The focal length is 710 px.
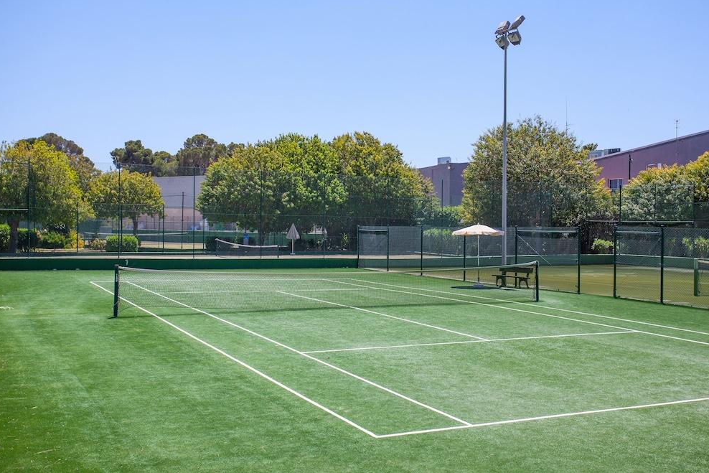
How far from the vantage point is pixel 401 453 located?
298 inches

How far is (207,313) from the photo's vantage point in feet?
61.2

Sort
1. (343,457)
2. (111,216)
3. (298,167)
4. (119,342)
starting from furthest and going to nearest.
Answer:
(298,167), (111,216), (119,342), (343,457)

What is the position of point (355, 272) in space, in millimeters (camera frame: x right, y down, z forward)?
(53, 1770, 35154)

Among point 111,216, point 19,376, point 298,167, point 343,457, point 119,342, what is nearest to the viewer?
point 343,457

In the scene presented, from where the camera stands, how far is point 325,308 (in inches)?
786

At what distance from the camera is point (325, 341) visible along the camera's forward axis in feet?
48.0

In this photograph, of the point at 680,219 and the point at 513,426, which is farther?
the point at 680,219

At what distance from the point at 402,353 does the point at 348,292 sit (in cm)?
1158

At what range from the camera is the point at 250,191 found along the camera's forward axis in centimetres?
4742

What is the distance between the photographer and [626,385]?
10947 mm

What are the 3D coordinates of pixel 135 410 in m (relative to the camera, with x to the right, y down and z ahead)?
(-2.81, 2.23, 9.15)

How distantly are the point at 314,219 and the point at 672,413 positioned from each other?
35.2m

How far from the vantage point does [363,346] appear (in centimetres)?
1415

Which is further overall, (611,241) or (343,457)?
(611,241)

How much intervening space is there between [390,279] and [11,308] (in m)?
16.2

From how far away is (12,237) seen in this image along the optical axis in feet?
134

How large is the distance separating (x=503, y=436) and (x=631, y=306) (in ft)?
50.9

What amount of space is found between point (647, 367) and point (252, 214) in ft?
117

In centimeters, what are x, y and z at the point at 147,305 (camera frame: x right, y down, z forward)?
(-581, 193, 2002)

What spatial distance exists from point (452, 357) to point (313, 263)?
25732 millimetres

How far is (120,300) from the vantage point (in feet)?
67.9

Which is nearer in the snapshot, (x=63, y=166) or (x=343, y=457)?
(x=343, y=457)
